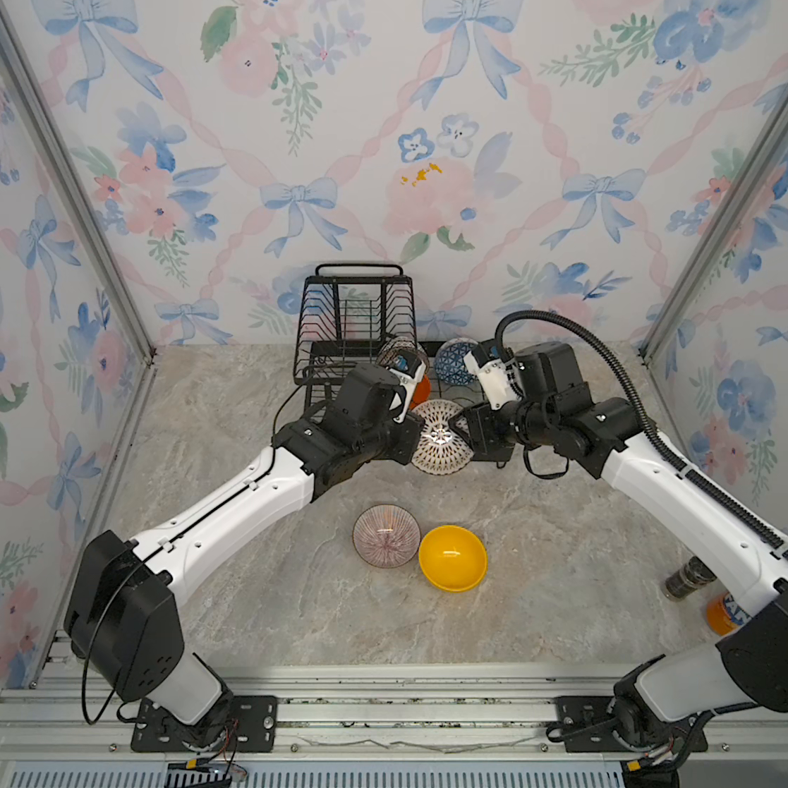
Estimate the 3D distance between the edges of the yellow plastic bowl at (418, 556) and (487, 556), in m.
0.114
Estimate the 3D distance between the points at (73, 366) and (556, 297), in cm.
99.3
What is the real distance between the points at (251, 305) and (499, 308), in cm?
55.4
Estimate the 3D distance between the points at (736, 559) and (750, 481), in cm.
61.6
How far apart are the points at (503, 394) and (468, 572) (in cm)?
33.5
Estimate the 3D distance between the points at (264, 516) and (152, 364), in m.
0.851
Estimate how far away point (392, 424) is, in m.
0.699
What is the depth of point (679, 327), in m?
1.175
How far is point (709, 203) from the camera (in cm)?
98.9
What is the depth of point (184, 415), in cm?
110.9
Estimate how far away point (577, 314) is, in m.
1.196
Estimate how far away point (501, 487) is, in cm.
100.8
